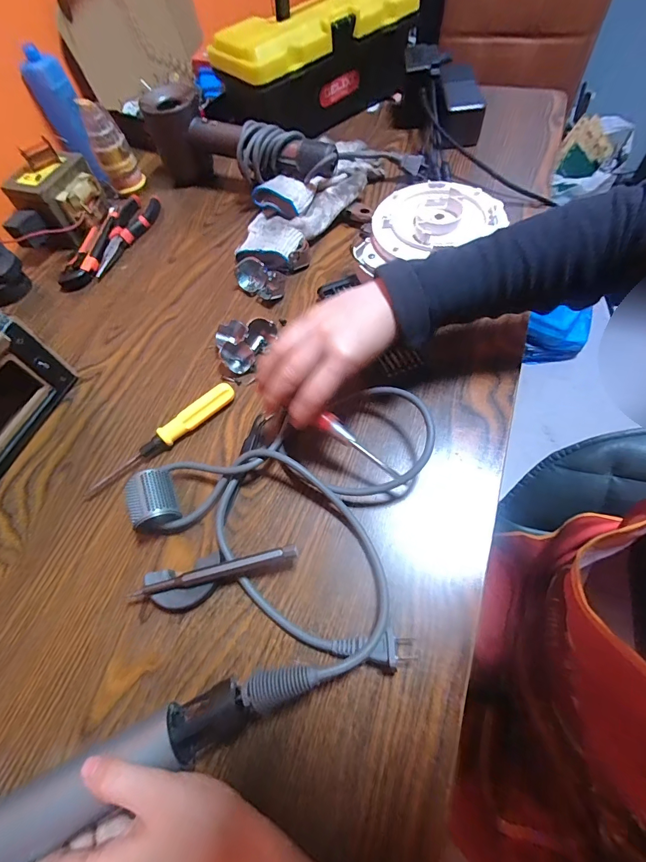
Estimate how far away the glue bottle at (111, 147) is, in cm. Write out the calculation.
Edges: (83, 98), (134, 193)
True span across the view ≈ 15.3 cm
Span in the image = √((134 − 83)² + (193 − 98)²) = 108 px
Focal length ≈ 380 px
Distance from the camera = focal length × true span / span in the image = 380 × 15.3 / 108 = 53.8 cm
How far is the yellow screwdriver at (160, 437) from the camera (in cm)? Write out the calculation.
Edges: (86, 495), (232, 388)
True span across the view ≈ 17.4 cm
Span in the image = √((232 − 86)² + (495 − 388)²) = 181 px
Distance from the camera = focal length × true span / span in the image = 380 × 17.4 / 181 = 36.5 cm
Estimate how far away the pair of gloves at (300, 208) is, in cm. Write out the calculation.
Edges: (236, 257), (382, 167)
True span across the view ≈ 23.1 cm
Span in the image = √((382 − 236)² + (257 − 167)²) = 172 px
Distance from the camera = focal length × true span / span in the image = 380 × 23.1 / 172 = 51.0 cm
